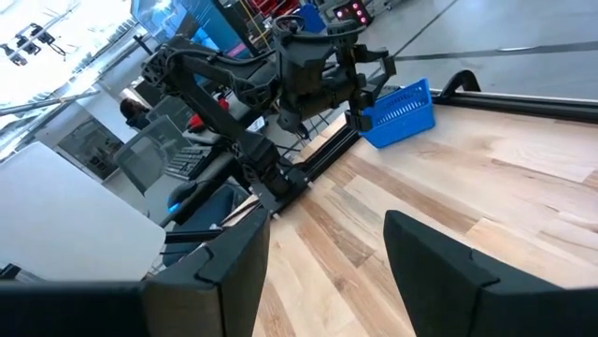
point x=289, y=311 → point x=394, y=235 length (metres) ... 0.447
point x=289, y=311 vs point x=438, y=294 closest ... point x=438, y=294
point x=39, y=107 depth estimate (metres) ... 4.047
point x=65, y=201 vs point x=59, y=40 farther ... point x=59, y=40
nearest to cam (point x=332, y=270|point x=394, y=235) ... point x=394, y=235
point x=332, y=270 / point x=65, y=201 distance (metres) ... 0.414
real distance point x=39, y=107 to point x=438, y=294 (metres) ... 5.385
